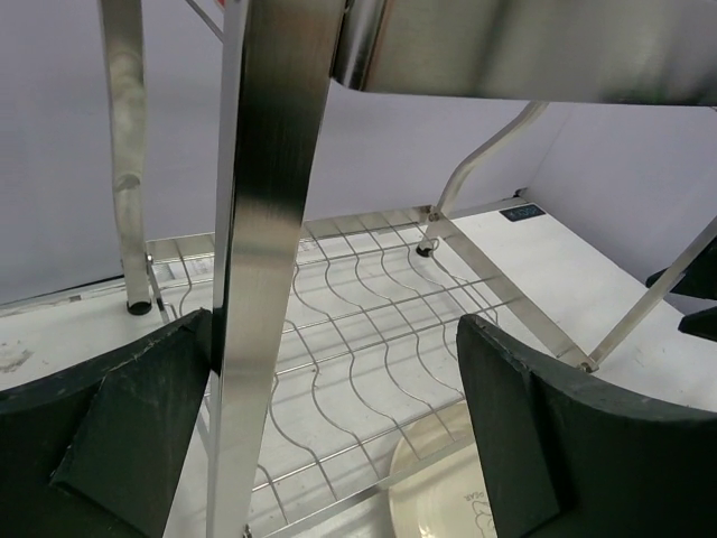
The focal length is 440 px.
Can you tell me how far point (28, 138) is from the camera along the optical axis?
361 mm

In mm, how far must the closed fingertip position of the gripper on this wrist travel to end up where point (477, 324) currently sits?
48

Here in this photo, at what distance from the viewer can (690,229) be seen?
0.697m

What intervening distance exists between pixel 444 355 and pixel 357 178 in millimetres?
269

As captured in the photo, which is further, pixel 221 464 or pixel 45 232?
pixel 45 232

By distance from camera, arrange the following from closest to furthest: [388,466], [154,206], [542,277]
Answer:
[388,466] → [154,206] → [542,277]

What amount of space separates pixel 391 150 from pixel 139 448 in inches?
22.23

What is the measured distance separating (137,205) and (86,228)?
118 millimetres

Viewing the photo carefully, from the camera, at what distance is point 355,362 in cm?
46.1

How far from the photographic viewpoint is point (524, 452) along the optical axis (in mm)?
91

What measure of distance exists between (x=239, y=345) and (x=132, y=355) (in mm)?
35

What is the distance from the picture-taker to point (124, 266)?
40.8 cm

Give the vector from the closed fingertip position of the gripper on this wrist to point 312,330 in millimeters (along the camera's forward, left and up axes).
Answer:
(331, 36, -45)

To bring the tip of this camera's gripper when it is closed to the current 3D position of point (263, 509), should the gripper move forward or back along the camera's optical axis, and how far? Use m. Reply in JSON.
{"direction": "forward", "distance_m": 0.188}

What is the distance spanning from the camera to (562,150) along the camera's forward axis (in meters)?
0.833

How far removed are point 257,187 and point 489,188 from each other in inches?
31.01

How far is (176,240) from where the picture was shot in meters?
0.442

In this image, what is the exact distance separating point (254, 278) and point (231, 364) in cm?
3.4

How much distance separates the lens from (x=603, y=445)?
0.063 meters

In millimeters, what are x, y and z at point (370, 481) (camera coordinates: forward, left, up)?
(374, -17, -178)

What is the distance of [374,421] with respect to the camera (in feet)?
1.364

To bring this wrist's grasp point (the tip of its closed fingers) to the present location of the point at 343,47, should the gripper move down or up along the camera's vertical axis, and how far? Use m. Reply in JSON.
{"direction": "up", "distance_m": 0.062}

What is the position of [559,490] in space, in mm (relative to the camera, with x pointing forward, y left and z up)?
(76, -36, -38)

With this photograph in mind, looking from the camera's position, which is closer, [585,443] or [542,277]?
[585,443]

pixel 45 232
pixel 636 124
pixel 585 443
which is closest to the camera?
pixel 585 443

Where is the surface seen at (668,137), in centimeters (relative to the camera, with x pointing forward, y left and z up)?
(69.3, -50.7, 21.6)
